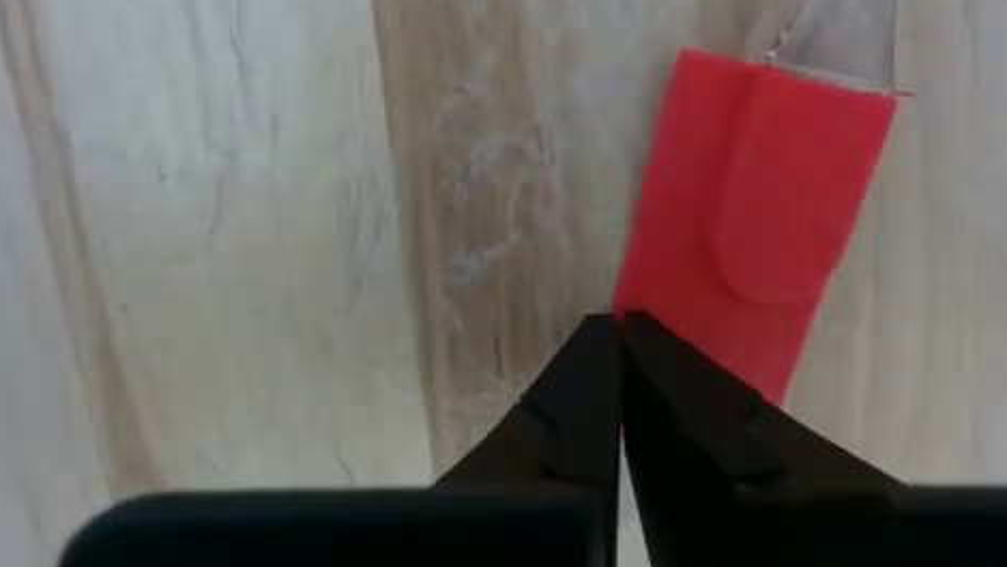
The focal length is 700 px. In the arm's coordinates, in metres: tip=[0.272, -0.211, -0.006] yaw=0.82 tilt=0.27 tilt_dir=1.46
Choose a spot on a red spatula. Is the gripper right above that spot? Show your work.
Red spatula: pixel (754, 230)
Where the gripper would land: (607, 334)
Error right in the image ≈ 0.018 m
Error up in the image ≈ 0.018 m
Image right, in the arm's axes = (cos(yaw), sin(yaw)) = (cos(0.82), sin(0.82)) = (0.682, 0.731)
Image up, in the arm's axes = (-sin(yaw), cos(yaw)) = (-0.731, 0.682)
Move = error right × image right + error up × image up = 0.018 × (0.682, 0.731) + 0.018 × (-0.731, 0.682) = (-0.001, 0.025) m
New position = tip + move = (0.272, -0.211) + (-0.001, 0.025) = (0.271, -0.186) m
Distance to move = √((-0.001)² + 0.025²) = 0.025 m
Lined up (within 0.02 m)? 0.025 ≥ 0.02, so no
